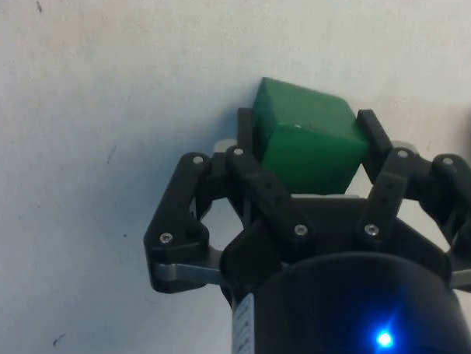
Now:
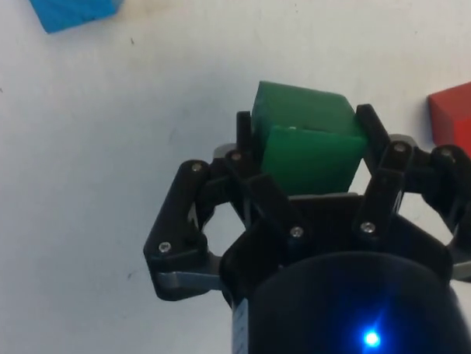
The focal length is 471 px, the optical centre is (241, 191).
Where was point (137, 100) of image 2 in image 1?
[56, 106]
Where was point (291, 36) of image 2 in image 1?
[300, 8]
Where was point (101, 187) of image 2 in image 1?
[10, 232]
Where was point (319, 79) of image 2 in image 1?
[337, 75]
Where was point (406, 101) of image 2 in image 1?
[456, 106]
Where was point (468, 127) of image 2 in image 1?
out of view
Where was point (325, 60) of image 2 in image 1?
[348, 45]
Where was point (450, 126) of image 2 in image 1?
out of view
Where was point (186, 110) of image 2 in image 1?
[135, 121]
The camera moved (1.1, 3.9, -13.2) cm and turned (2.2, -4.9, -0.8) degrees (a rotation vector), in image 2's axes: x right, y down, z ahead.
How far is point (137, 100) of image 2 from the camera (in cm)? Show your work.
In image 1: (56, 106)
Lens distortion: small
Corrected for the turn = (56, 106) rotated by (-2.2, 4.9, 0.8) degrees = (103, 125)
Parallax in x = 103 - 137 = -34 px
Pixels from centre = 103 - 241 = -138 px
Depth = (focal length * move right - pixels from centre * move ahead) / parallax = (471 * 1.1 - (-138) * (-13.2)) / (-34) = (518.1 - 1821.6) / (-34) = -1303.5 / (-34) = 38.3 cm
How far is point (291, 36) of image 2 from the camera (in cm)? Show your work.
In image 1: (300, 8)
Lens distortion: small
Corrected for the turn = (300, 8) rotated by (-2.2, 4.9, 0.8) degrees = (343, 27)
Parallax in x = 343 - 291 = 52 px
Pixels from centre = 343 - 241 = 102 px
Depth = (focal length * move right - pixels from centre * move ahead) / parallax = (471 * 1.1 - 102 * (-13.2)) / 52 = (518.1 - (-1346.4)) / 52 = 1864.5 / 52 = 35.9 cm
